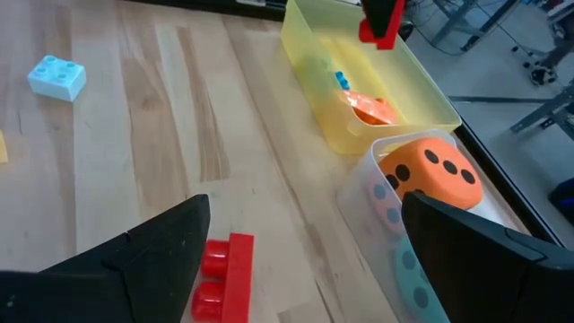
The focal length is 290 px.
- the red block at (x=224, y=274) lateral offset from jaws (metres): 0.056 left
- TCP approach offset of the red block at (x=224, y=274) (metres): 0.075
